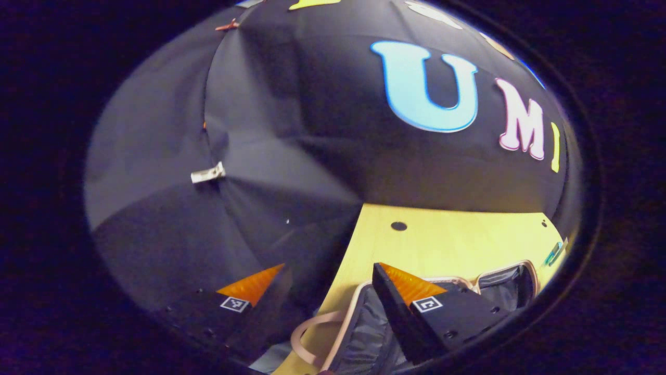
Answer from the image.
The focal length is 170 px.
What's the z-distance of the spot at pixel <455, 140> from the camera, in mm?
358mm
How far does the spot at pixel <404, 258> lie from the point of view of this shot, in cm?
37.4cm
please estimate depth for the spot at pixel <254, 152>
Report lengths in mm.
410mm
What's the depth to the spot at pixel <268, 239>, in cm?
44.2cm
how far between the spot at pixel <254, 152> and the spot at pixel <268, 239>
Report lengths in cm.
27.9cm
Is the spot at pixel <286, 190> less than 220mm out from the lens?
No
